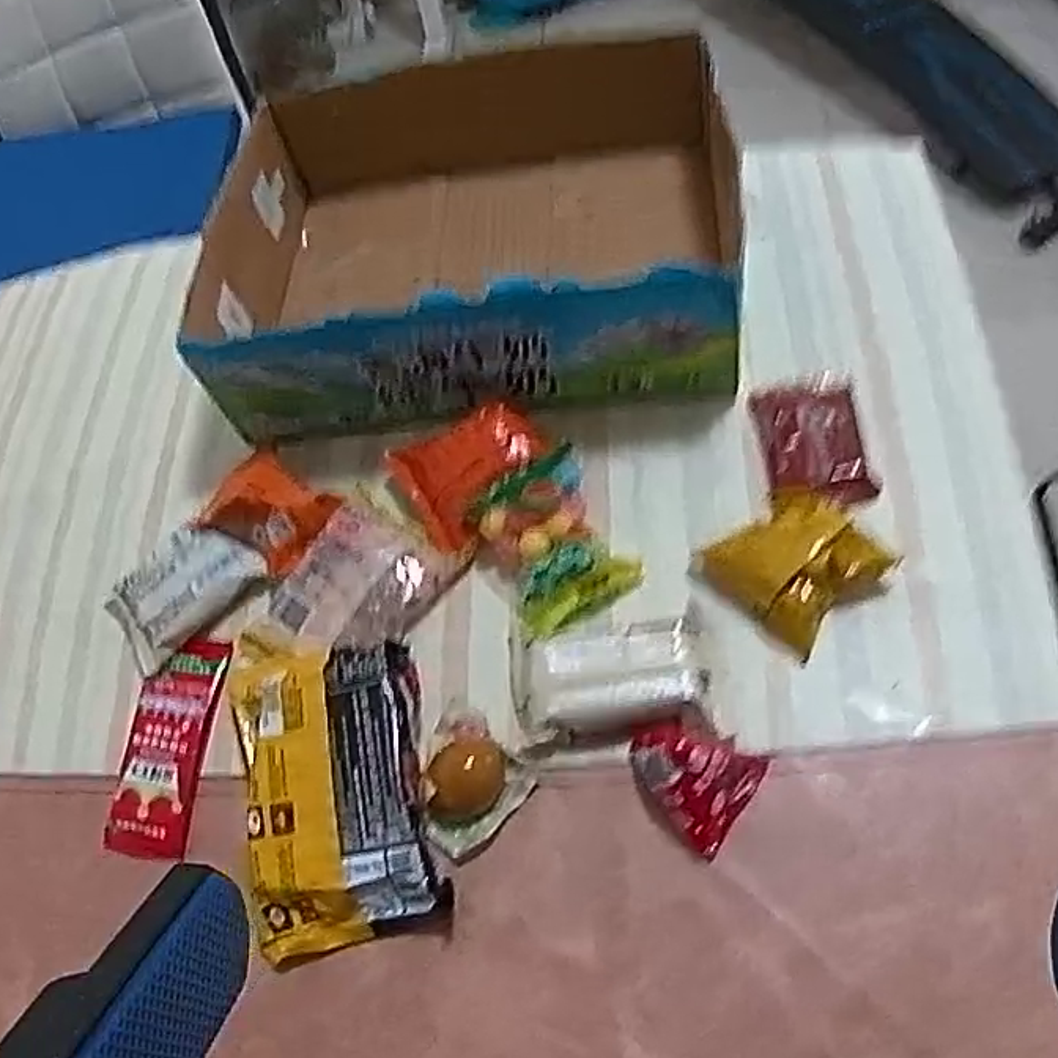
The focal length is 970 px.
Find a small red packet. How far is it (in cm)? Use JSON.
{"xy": [695, 778], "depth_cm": 44.0}
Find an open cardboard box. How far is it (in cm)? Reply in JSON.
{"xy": [485, 232], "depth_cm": 62.2}
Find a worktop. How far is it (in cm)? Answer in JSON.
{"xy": [657, 1035], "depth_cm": 40.4}
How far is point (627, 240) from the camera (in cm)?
60.6
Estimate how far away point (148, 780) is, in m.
0.472
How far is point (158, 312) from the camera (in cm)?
64.9
